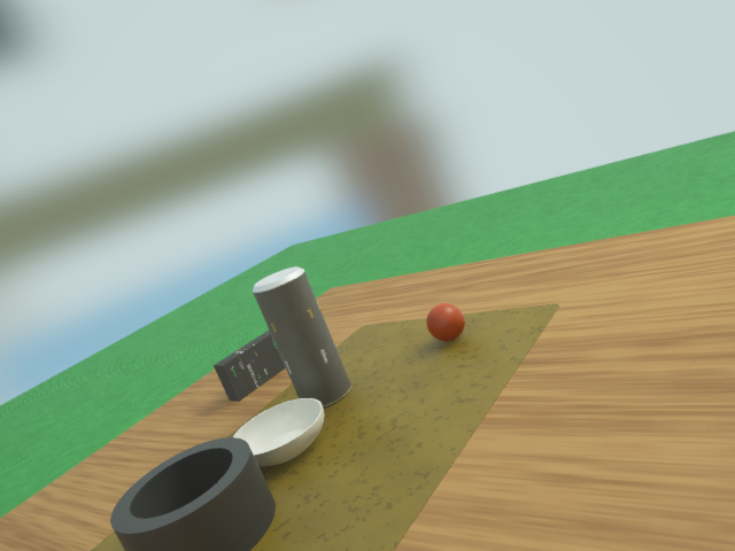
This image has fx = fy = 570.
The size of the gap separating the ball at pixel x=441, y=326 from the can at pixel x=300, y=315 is 9.6 cm.
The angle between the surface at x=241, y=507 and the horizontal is 90 degrees.
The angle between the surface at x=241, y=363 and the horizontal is 90 degrees.
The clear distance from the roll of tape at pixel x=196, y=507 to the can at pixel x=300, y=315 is 10.9 cm.
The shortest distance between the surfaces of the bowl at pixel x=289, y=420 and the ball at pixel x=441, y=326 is 14.4 cm.
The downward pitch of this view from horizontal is 13 degrees.
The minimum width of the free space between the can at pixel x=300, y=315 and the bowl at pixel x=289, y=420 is 1.4 cm.
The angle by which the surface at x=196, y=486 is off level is 90 degrees.
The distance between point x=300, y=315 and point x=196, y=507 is 20.5 cm.
